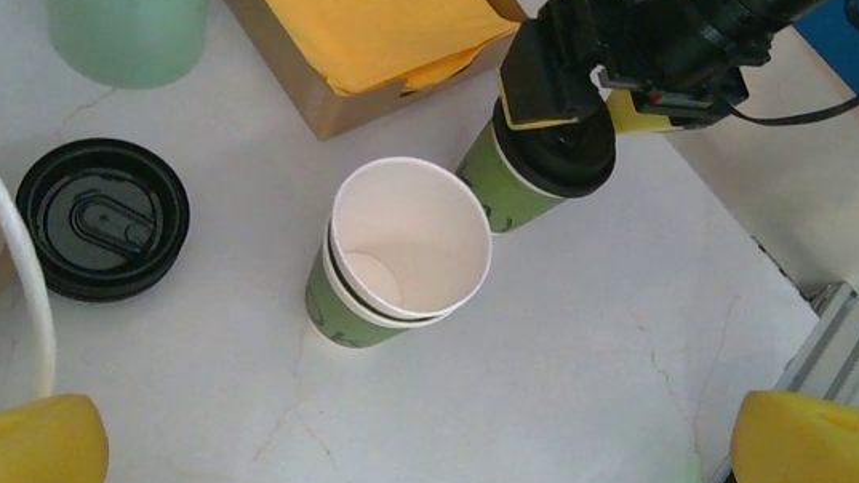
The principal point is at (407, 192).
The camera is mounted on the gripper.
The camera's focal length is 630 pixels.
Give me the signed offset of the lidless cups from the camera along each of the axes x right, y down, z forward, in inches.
(0.1, 1.1, 15.0)
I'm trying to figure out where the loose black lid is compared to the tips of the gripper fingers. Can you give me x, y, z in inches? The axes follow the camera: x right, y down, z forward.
(-7.0, -0.8, 10.6)
